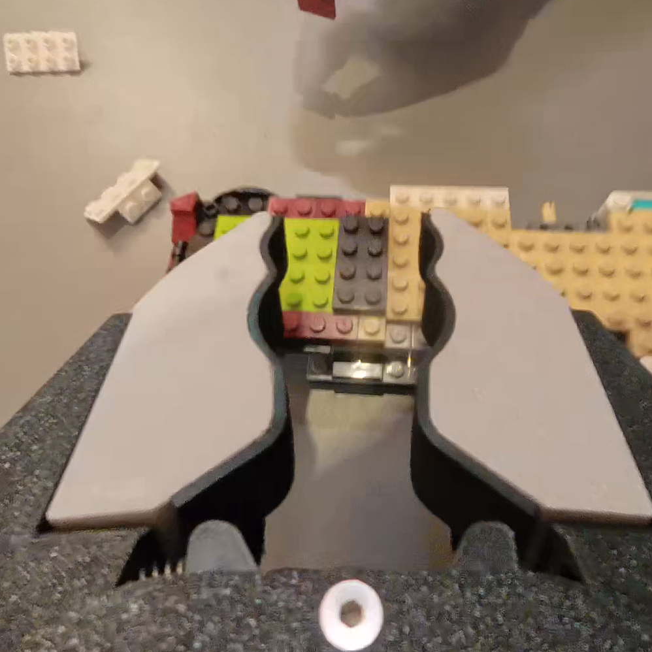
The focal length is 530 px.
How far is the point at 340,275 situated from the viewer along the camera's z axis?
15.9 cm

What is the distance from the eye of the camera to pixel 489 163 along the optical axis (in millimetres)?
201

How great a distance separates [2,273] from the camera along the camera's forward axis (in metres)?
0.196

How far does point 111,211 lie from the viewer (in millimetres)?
193

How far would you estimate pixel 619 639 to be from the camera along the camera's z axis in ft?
0.167

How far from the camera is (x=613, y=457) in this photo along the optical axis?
0.069 m

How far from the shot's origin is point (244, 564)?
61 millimetres
